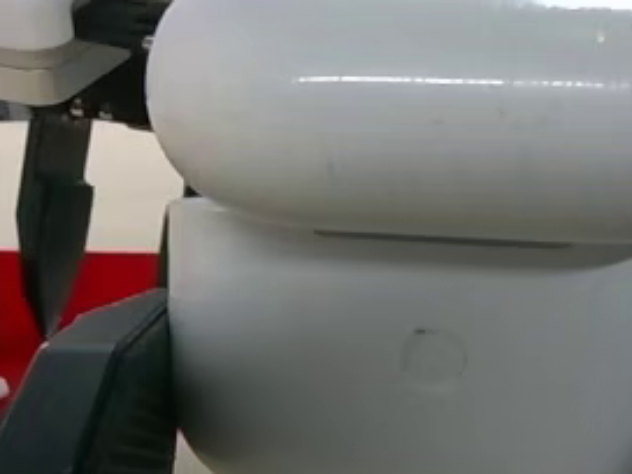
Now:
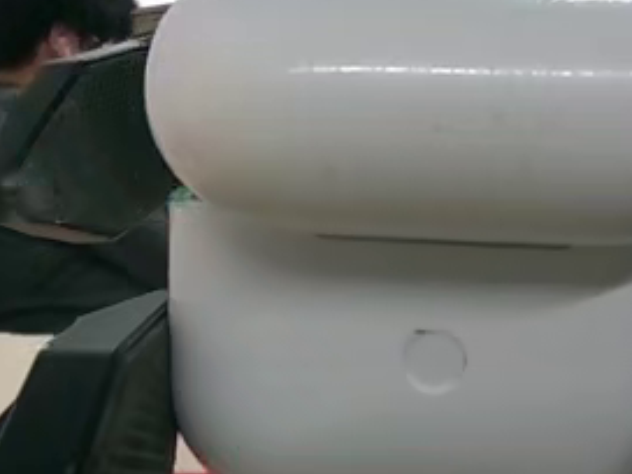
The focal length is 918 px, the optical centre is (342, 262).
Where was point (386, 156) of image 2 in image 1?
moved
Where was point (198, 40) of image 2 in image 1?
on the gripper
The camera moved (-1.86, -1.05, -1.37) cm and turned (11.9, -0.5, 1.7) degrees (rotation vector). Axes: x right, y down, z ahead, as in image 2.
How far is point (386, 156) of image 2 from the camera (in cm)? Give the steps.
In image 1: it moved, so can't triangulate
Depth ≈ 7.3 cm
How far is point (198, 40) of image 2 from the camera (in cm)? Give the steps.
In image 1: it moves with the camera, so can't triangulate
Depth ≈ 7.7 cm
